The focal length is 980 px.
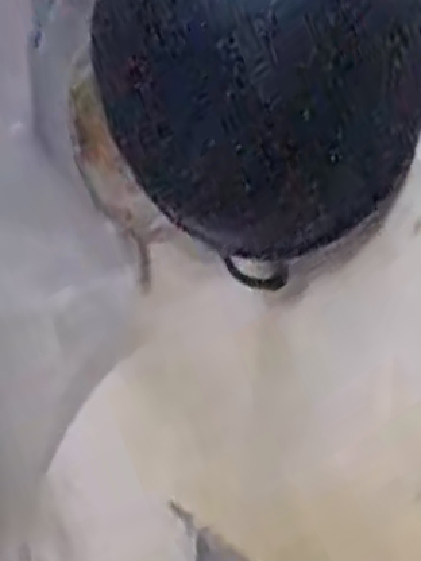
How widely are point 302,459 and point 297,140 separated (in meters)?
0.28

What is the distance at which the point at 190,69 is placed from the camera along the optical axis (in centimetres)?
75.9

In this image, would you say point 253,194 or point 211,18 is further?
point 253,194

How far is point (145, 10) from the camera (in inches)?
27.33

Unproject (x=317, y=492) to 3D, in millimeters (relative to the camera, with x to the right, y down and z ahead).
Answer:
(95, 190, 864)

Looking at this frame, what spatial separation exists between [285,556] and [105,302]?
11.52 inches

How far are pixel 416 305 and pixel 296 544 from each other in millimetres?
258

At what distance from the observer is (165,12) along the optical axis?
28.26 inches

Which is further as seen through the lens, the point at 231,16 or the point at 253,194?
the point at 253,194

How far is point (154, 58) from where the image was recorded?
28.81 inches

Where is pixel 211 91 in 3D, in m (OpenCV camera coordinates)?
(0.002, -0.146, 0.794)

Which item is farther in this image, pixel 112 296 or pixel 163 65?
pixel 112 296

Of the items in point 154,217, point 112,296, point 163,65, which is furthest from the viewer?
point 112,296

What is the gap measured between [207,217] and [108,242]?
0.11m

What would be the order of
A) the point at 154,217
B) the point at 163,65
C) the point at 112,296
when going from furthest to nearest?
1. the point at 112,296
2. the point at 154,217
3. the point at 163,65

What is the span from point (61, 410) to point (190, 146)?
1.317 feet

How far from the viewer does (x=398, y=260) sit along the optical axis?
75.6cm

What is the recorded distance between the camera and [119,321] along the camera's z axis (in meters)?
0.96

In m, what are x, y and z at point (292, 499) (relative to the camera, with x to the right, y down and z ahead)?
(0.074, 0.201, 0.887)

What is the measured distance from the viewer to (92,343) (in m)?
0.99

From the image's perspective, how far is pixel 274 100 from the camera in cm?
80.7

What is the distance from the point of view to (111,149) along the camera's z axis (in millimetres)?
787

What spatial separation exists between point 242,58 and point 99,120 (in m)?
0.12
